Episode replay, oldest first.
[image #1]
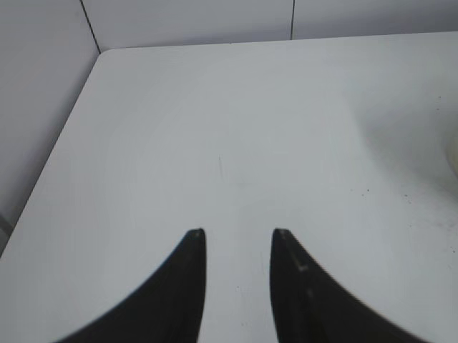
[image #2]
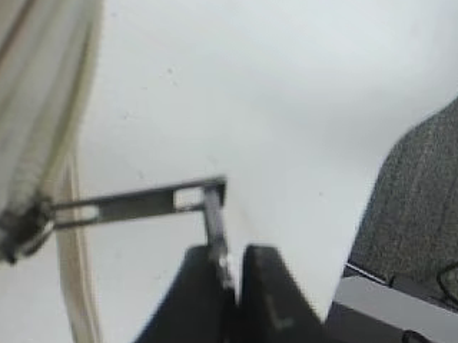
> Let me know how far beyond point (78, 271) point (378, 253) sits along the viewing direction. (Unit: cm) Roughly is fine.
88 cm
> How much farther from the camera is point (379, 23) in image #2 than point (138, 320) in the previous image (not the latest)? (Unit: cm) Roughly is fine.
23 cm
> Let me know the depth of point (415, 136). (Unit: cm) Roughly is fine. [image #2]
117 cm
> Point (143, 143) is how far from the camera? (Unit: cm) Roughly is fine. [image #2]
25 cm
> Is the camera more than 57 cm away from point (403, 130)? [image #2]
no
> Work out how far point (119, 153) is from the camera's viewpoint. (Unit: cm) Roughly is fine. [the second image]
25 cm
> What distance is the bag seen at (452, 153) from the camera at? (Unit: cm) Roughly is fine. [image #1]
46 cm
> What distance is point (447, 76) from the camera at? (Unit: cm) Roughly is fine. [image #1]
58 cm
